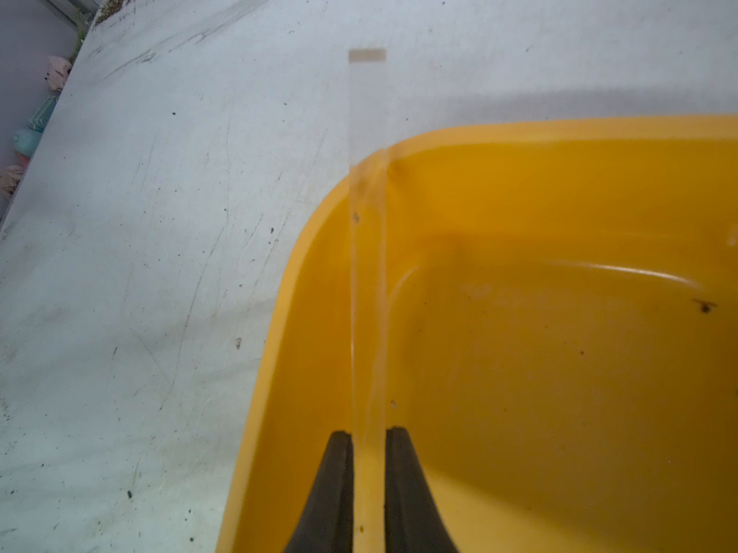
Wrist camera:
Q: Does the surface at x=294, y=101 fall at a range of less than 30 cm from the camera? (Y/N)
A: Y
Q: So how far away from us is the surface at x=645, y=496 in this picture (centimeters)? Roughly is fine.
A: Around 10 cm.
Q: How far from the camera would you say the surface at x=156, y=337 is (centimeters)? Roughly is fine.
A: 19 cm from the camera.
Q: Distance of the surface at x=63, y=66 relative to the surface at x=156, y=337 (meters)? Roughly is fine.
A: ~0.37 m
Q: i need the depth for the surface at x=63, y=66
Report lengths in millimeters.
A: The camera is 347 mm from the surface at x=63, y=66.
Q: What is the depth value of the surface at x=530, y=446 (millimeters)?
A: Maybe 117 mm.
